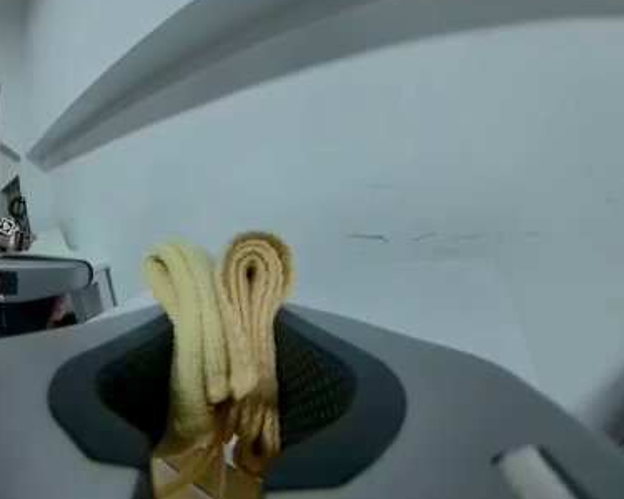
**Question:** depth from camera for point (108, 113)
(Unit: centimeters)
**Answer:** Point (108, 113) sits about 68.4 centimeters away.

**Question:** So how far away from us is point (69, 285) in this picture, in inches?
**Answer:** 6.0 inches or so.

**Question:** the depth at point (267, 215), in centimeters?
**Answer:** The depth is 57.2 centimeters.

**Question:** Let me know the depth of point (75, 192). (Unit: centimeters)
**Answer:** About 99.2 centimeters from the camera.

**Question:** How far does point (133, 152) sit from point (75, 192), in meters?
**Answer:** I'd say 0.767 meters.

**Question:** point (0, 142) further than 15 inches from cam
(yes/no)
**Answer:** Yes.

